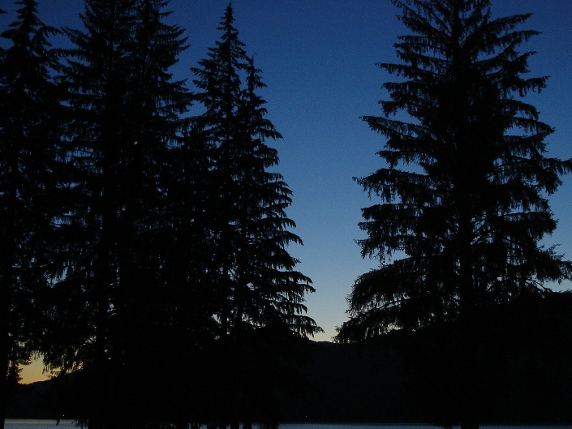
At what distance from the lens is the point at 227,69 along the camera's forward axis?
85.8 feet

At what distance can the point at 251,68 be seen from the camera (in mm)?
26129

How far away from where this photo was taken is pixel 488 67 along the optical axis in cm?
2108

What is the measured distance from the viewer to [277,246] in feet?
78.7

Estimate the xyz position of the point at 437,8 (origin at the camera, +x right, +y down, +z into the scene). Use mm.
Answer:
(5741, -7779, 22584)

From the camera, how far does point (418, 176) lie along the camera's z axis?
21091 millimetres

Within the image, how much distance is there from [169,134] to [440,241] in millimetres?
11061

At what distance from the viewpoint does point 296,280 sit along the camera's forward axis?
24.0 meters

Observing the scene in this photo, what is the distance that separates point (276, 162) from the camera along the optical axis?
2532 cm

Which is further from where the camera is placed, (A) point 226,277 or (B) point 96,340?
(A) point 226,277

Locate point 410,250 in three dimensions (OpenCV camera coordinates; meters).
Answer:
(4.35, 1.24, 20.44)

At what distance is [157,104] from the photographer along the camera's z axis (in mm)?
23616

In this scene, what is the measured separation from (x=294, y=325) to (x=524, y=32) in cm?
1377

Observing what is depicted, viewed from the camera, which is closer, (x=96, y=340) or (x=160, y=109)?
(x=96, y=340)

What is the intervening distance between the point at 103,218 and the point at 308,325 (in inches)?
351

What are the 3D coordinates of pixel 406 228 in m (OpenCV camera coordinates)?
(4.22, 0.48, 20.70)

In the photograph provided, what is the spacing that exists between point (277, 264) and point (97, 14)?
11.8m

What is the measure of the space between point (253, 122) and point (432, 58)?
7.79 meters

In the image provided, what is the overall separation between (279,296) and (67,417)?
8.74 metres

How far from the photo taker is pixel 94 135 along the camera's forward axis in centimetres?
2177
